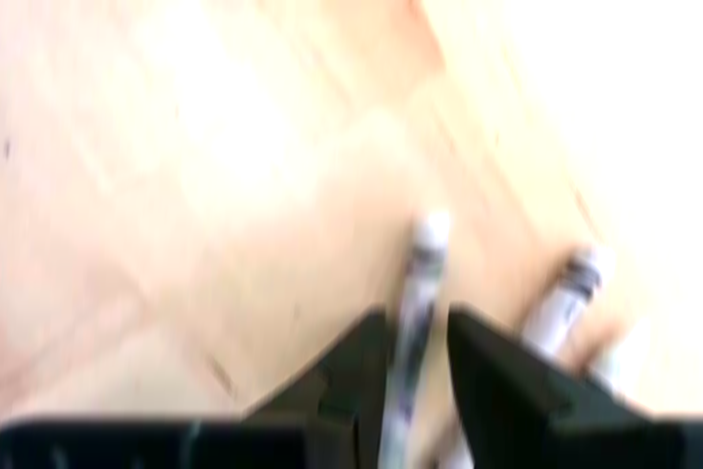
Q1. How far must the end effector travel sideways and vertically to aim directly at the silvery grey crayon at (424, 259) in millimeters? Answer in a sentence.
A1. Aiming the tool tip at the silvery grey crayon at (424, 259) without moving forward requires 0 millimetres to the right and 14 millimetres up.

